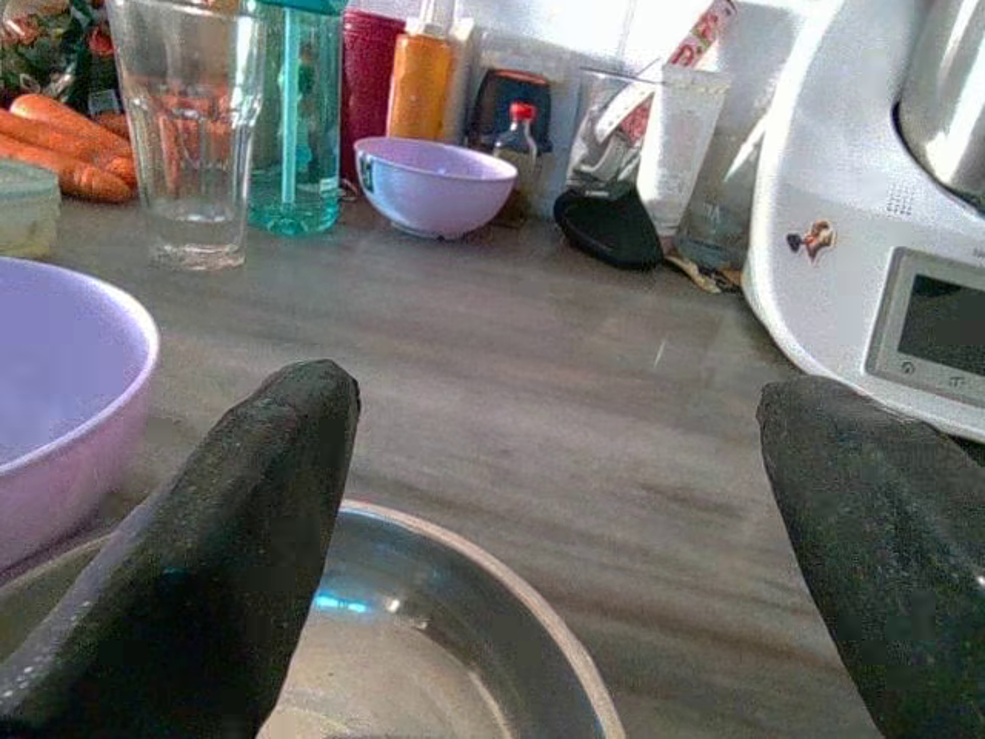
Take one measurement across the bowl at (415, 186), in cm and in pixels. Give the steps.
Real span ~ 12.2 cm
Endpoints: (359, 175), (504, 204)
Span in pixels = sqrt((504 - 359)**2 + (204 - 175)**2) = 148 px
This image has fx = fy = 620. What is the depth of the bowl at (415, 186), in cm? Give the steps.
Distance = focal length * real span / span in pixels = 620 * 12.2 / 148 = 51.1 cm
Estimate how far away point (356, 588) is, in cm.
18.8
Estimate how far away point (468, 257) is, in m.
0.513
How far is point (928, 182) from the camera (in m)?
0.395
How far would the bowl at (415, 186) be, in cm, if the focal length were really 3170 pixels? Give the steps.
Distance = focal length * real span / span in pixels = 3170 * 12.2 / 148 = 261.3 cm
